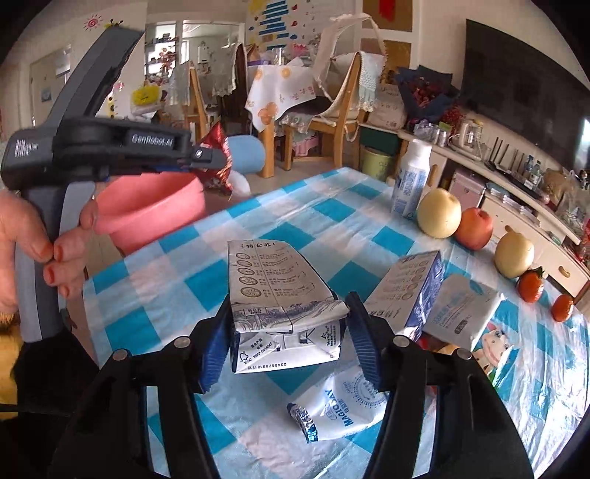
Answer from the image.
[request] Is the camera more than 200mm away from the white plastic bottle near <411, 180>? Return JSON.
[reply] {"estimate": true}
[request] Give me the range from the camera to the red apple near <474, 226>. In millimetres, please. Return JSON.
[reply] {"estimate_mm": 281}
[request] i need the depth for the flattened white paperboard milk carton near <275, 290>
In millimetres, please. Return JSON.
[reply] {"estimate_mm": 120}
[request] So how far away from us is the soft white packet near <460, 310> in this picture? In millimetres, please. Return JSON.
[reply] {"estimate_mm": 169}
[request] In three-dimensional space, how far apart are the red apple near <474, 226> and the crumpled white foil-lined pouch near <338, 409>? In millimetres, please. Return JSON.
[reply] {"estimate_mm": 339}
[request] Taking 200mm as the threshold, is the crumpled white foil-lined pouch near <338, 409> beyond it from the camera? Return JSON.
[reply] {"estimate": false}
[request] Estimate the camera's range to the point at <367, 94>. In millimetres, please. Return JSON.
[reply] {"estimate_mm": 1111}
